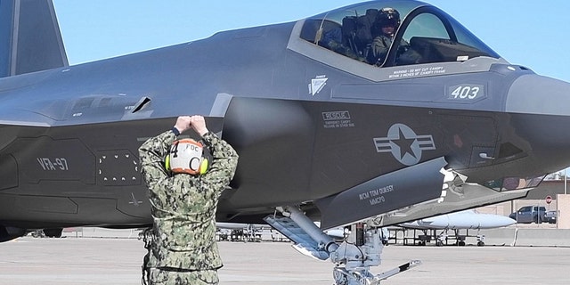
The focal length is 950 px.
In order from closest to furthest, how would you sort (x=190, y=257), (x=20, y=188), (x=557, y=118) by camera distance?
(x=190, y=257)
(x=557, y=118)
(x=20, y=188)

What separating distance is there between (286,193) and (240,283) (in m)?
7.59

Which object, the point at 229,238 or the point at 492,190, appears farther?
the point at 229,238

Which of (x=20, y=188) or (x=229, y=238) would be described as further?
(x=229, y=238)

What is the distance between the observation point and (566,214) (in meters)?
58.5

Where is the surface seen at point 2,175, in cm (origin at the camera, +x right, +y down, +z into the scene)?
(-314, 37, 1058)

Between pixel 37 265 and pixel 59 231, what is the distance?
11.3 meters

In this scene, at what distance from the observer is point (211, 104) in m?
8.93

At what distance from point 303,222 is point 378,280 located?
3.52 ft

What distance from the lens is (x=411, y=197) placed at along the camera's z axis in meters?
8.18

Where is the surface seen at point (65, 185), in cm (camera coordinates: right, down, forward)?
(-234, 46, 1019)

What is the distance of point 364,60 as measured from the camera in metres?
8.70

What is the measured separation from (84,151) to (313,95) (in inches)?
104

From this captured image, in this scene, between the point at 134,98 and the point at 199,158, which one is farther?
the point at 134,98

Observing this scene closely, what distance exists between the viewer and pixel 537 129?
7.61m

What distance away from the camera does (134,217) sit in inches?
394

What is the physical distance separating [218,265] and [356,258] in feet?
10.3

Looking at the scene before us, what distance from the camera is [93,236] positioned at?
60469 millimetres

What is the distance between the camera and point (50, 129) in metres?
10.0

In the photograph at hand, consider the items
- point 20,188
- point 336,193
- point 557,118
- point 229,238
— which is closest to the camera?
point 557,118

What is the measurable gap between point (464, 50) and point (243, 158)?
228 cm

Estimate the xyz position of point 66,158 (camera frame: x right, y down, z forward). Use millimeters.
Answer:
(-2290, 163, 9992)

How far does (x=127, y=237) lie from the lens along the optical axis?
195 ft
